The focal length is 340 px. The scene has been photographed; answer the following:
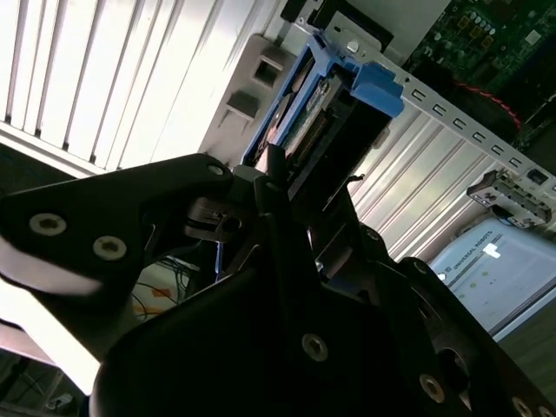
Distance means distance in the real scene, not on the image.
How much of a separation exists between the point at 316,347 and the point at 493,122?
0.983 ft

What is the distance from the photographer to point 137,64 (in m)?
0.426

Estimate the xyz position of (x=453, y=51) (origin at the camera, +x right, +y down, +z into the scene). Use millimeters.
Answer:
(201, -176, 387)

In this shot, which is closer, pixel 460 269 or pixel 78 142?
pixel 78 142

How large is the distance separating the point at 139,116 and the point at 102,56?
8.2 cm

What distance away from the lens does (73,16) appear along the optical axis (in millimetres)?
399

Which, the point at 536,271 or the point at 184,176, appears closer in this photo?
the point at 184,176

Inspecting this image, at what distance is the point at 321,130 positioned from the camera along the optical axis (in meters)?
0.133

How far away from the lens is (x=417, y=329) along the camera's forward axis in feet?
0.269

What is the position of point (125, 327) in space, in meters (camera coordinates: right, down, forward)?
(-0.030, 0.024, 0.069)

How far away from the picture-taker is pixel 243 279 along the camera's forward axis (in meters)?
0.082

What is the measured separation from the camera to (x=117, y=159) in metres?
0.501

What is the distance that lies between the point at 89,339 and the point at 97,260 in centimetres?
1.5

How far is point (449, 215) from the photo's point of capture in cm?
52.3

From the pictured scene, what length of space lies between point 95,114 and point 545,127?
0.585 metres

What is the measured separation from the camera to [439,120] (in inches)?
10.83

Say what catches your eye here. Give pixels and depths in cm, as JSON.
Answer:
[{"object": "disk", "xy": [316, 117], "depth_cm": 13.8}]

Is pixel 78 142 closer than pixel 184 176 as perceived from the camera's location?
No
